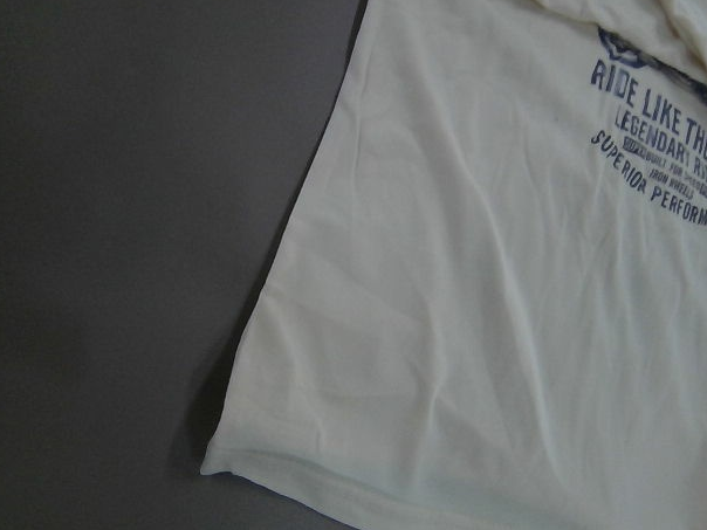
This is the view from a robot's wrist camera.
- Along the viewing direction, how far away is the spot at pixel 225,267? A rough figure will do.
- Roughly 9 inches.
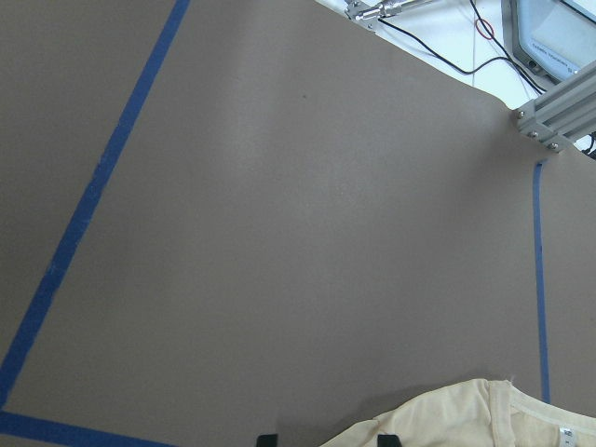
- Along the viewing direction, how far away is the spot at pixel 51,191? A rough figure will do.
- Roughly 10 inches.
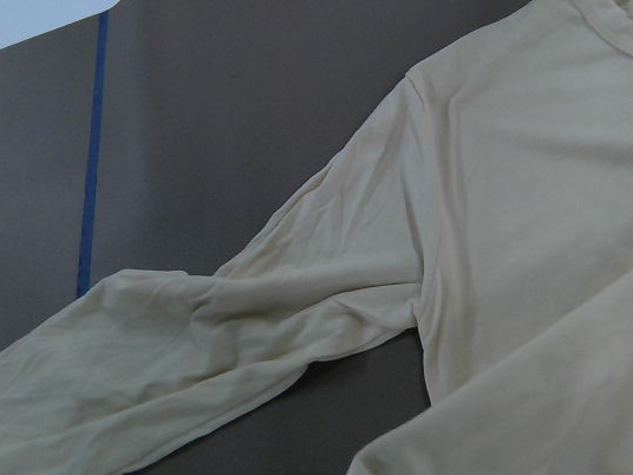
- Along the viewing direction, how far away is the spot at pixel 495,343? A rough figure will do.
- Roughly 11 inches.
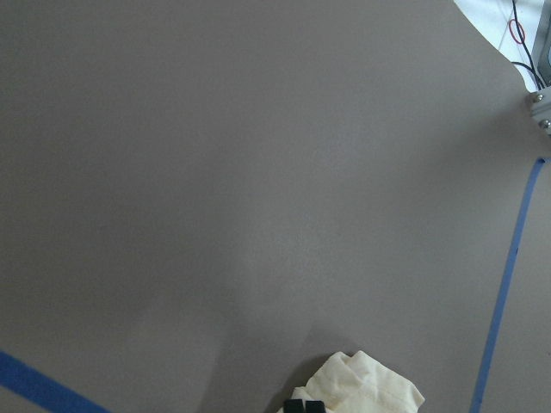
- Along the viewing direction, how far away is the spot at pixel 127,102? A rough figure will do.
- Roughly 8 inches.
